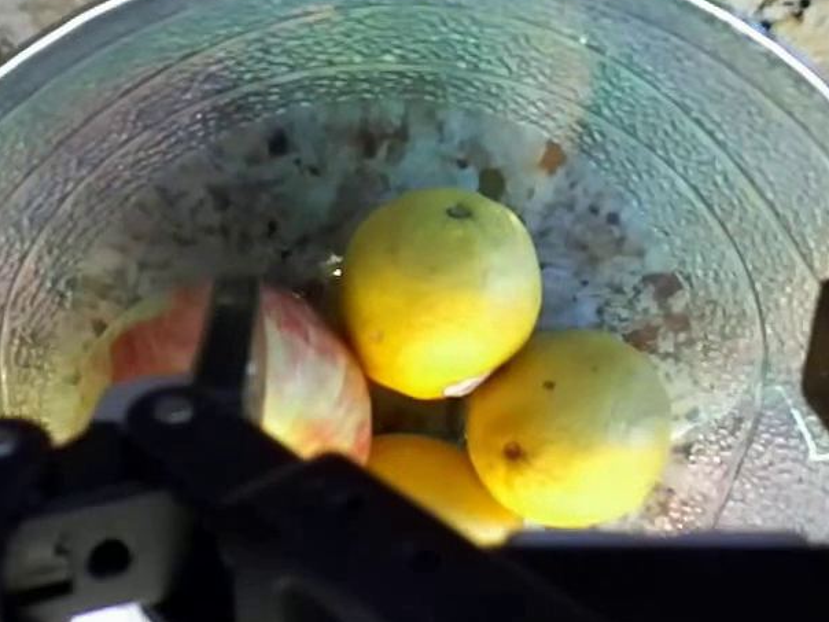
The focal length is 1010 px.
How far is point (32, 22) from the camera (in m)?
0.31
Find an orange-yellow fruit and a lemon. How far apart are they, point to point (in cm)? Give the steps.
Orange-yellow fruit: pixel (417, 463), depth ≈ 31.1 cm
Lemon: pixel (441, 275), depth ≈ 27.1 cm
Gap in the image plane ≈ 6.0 cm
Depth gap = 31.1 − 27.1 = 4.0 cm
Total distance = √(gap in the image plane² + depth gap²) = √(6.0² + 4.0²) = 7.2 cm
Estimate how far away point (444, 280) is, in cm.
27.1
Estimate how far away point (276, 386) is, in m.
0.26
